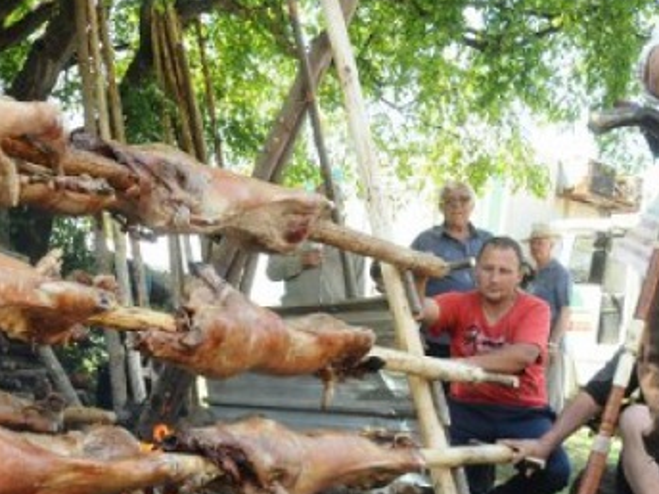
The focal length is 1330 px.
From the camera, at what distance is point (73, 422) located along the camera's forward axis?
558 cm

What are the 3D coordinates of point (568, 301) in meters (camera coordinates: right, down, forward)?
(1.75, 0.40, 9.75)

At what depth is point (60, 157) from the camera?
11.2 ft

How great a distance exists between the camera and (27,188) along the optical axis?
3.61m

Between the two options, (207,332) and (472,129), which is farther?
(472,129)

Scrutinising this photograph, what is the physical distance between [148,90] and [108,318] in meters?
7.68

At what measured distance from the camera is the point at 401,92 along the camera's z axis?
1582cm

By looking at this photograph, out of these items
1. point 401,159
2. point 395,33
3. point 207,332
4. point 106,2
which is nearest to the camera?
point 207,332

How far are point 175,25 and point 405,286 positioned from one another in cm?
466

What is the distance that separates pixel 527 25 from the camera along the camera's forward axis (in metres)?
12.1

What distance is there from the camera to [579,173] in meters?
25.2

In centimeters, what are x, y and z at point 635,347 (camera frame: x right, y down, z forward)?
(79, 26, 345)

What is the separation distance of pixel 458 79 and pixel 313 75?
9.31 metres

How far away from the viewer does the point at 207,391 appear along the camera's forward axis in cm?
734

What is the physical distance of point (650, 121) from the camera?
3496 millimetres

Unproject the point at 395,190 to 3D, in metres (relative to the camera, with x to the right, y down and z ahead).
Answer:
(0.91, -0.78, 18.32)

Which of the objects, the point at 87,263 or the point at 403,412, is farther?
the point at 87,263

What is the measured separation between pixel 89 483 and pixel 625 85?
9.37m

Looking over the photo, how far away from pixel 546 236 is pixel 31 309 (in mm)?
7085

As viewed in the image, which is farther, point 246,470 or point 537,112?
point 537,112

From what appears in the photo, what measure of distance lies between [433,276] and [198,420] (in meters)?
1.97

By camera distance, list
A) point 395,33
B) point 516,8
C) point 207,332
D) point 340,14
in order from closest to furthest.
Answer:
1. point 207,332
2. point 340,14
3. point 516,8
4. point 395,33

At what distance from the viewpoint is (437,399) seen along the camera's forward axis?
5.71m
